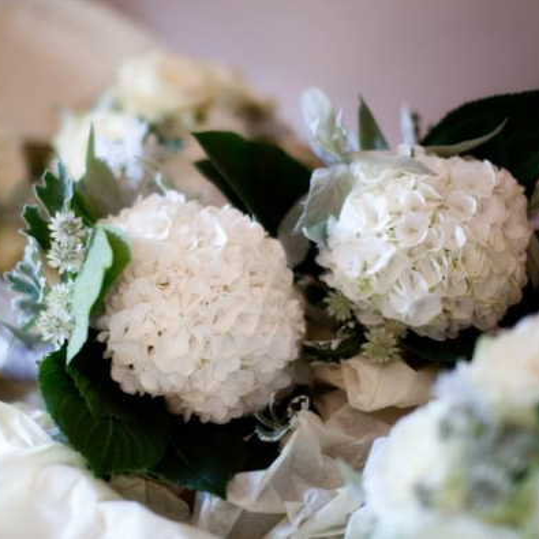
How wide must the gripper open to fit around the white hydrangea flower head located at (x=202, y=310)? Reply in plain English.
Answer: Something like 13.9 cm.
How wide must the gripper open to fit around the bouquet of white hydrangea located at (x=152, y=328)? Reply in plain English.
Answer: Something like 21.3 cm.
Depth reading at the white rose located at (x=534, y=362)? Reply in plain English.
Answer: The camera is 45.5 cm from the white rose located at (x=534, y=362).
